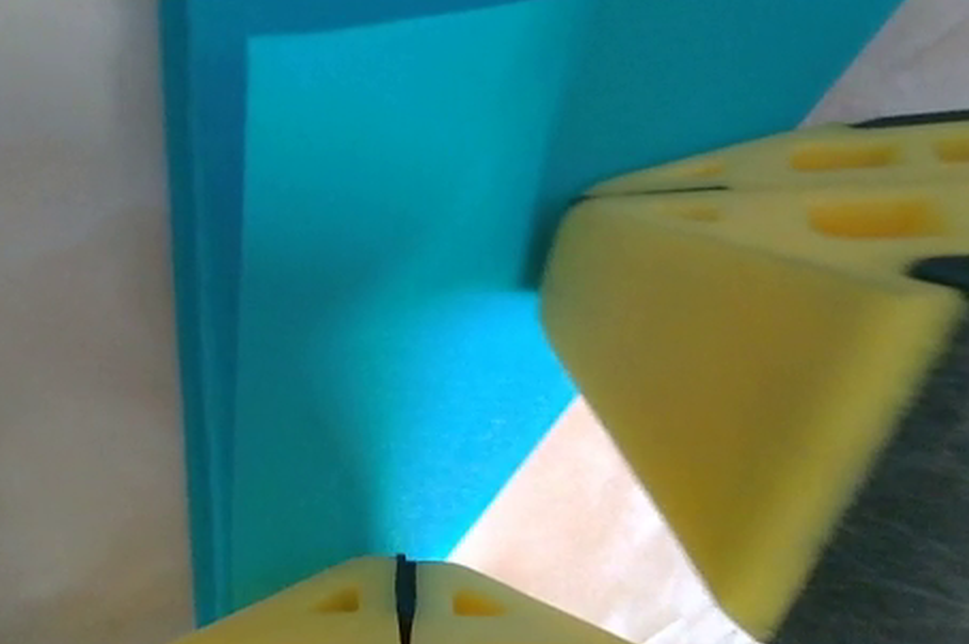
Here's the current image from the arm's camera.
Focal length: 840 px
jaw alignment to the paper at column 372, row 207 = Left by 0.3 centimetres, up by 4.5 centimetres.
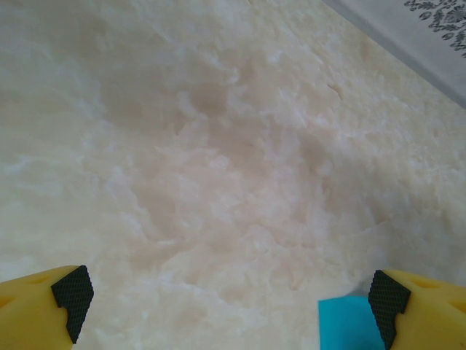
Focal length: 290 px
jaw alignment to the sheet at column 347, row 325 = Right by 12.9 centimetres, down by 20.9 centimetres.
